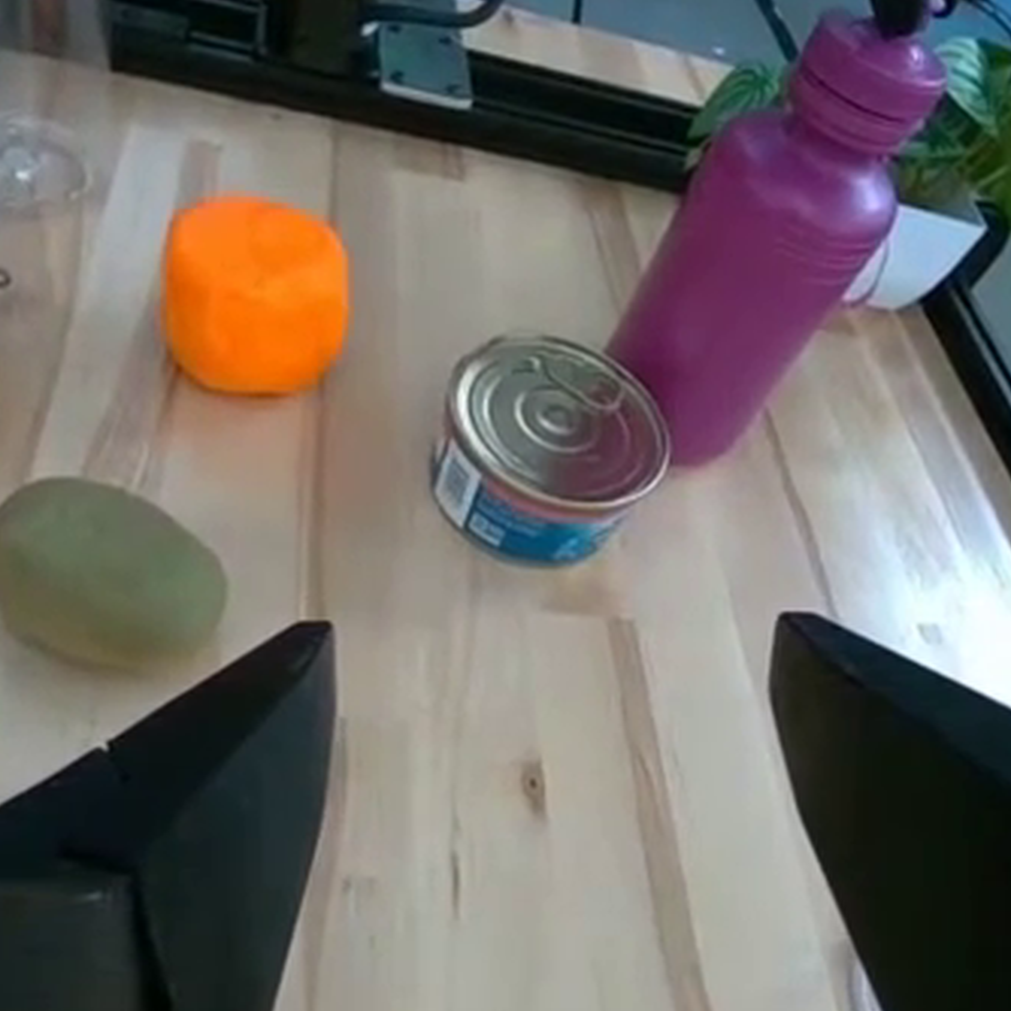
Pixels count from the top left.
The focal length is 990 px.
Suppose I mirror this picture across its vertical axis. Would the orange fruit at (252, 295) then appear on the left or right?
right
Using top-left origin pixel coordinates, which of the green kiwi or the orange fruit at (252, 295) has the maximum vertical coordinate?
the green kiwi
